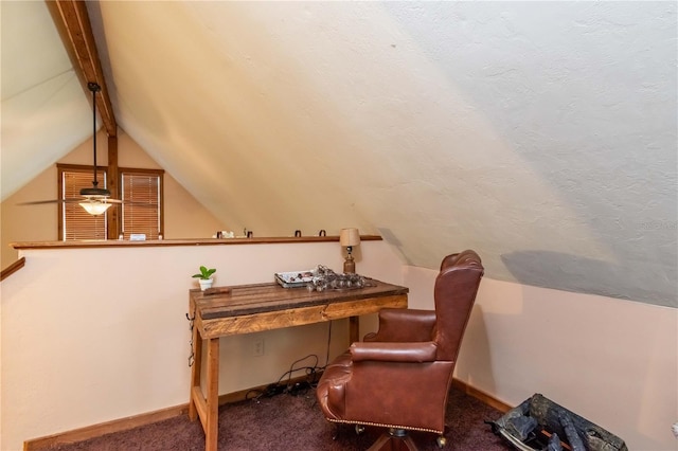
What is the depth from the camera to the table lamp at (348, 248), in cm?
263.3
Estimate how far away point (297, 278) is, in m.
2.33
